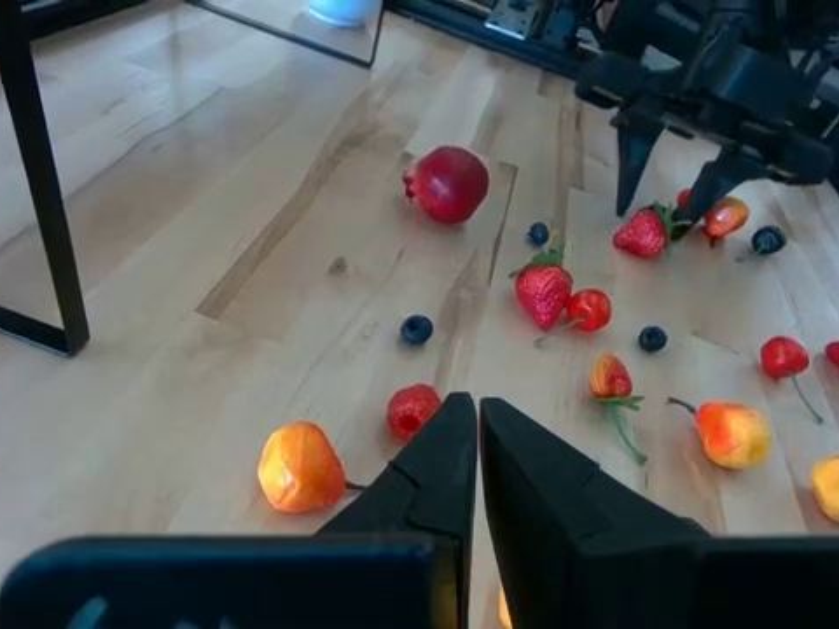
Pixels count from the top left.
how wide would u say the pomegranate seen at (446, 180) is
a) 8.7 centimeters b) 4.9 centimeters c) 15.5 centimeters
b)
